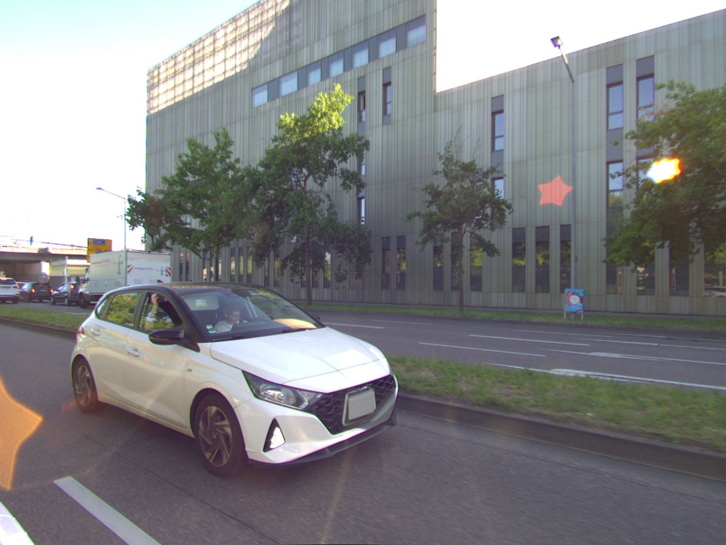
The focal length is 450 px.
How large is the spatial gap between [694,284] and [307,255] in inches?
768

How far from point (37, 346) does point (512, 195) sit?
951 inches

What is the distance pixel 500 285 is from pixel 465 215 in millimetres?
8484

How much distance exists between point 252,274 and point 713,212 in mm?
33374

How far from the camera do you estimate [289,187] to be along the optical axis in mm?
25764

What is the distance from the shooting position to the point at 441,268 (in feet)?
97.6

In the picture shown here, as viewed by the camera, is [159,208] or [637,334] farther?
[159,208]

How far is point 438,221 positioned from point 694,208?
9.90 metres

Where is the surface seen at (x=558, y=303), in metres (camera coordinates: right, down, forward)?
(10.62, 1.61, 25.29)

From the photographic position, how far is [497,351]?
953cm

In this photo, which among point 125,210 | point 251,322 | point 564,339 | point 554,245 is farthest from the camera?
point 125,210

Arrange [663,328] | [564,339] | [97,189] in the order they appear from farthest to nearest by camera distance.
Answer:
[97,189], [663,328], [564,339]

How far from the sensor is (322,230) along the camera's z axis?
86.6ft

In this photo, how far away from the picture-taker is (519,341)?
38.8 feet

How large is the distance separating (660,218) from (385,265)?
748 inches

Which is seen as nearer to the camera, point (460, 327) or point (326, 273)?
point (460, 327)

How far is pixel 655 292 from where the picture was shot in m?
22.7

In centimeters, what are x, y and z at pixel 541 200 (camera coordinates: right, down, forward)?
(995, -390, 2594)

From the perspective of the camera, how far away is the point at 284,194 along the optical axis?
2901 cm

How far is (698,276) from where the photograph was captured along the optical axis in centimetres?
2164

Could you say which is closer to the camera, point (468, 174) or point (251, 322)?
point (251, 322)

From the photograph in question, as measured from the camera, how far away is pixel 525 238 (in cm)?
2647

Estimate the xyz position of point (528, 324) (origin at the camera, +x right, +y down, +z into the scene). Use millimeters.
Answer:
(6465, 1974, 18077)
